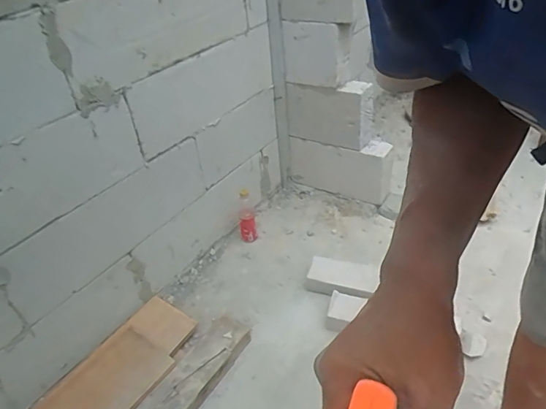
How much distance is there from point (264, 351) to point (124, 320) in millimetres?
428

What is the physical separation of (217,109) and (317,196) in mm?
602

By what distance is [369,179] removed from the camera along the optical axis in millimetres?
1561

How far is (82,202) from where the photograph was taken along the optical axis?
41.18 inches

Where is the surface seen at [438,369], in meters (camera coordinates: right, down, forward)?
(0.089, 0.089, 0.235)

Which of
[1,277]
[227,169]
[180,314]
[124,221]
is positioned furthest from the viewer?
[227,169]

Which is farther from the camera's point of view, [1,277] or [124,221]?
[124,221]

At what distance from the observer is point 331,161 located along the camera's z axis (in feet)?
5.210

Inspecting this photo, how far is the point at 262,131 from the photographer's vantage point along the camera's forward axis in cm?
155.7

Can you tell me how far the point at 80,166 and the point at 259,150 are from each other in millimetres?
703

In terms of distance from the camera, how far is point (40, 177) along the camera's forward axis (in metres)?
0.953

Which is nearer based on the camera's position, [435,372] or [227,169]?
[435,372]

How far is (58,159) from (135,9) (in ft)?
1.291

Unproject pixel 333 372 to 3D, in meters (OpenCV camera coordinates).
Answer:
(0.035, 0.096, 0.250)

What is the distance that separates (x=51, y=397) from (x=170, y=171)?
2.160ft

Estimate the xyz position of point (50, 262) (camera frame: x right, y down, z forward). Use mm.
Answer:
(-541, 141, 1042)

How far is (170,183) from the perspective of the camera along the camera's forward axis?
4.144 ft

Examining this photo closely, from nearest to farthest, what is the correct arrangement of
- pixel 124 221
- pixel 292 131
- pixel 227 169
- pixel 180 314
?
pixel 124 221, pixel 180 314, pixel 227 169, pixel 292 131

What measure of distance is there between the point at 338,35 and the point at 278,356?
0.987 meters

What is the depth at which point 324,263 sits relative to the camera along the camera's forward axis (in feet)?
4.505

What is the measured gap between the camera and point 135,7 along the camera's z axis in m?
1.014

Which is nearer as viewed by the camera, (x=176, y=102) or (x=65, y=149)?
(x=65, y=149)

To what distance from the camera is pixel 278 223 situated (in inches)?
62.69
